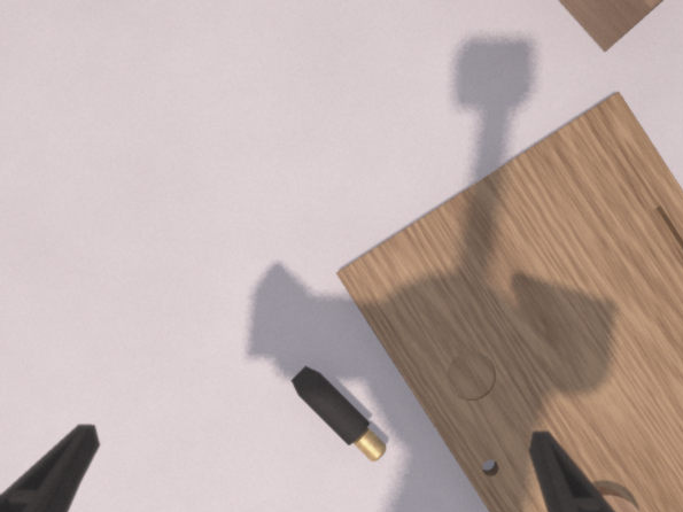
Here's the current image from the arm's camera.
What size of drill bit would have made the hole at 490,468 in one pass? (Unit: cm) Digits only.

0.7

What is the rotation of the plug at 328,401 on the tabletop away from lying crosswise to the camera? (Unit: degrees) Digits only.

45

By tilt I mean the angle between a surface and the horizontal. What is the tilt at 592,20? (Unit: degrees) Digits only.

90

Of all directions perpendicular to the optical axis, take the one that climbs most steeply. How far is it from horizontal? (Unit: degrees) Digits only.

3

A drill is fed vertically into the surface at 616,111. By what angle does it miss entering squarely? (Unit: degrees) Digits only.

0

